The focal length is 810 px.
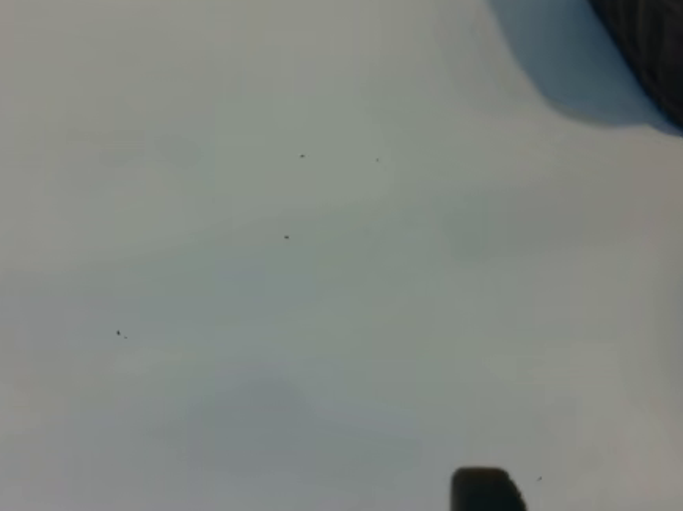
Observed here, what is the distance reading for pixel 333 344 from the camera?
0.350 meters

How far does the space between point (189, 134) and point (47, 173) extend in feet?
0.233

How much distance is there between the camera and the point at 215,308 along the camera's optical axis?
360 millimetres

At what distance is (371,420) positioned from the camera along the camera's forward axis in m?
0.334

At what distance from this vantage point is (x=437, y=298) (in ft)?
1.178

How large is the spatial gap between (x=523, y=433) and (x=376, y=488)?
64 millimetres

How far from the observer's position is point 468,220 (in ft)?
1.240

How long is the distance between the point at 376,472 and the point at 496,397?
0.059 metres

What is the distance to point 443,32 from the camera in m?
0.433

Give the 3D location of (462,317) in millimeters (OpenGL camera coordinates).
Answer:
(53, -27, -355)

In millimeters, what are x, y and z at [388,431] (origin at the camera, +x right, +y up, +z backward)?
(19, -72, -331)

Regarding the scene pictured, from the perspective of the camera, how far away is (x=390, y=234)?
14.78 inches

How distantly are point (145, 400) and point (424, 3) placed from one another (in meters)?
0.256

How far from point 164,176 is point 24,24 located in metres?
0.131

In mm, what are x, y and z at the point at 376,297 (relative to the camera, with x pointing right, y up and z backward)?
(15, -18, -360)

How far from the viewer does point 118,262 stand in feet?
1.221

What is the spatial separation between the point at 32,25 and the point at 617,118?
31.2cm

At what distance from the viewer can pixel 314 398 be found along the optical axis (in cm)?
33.9
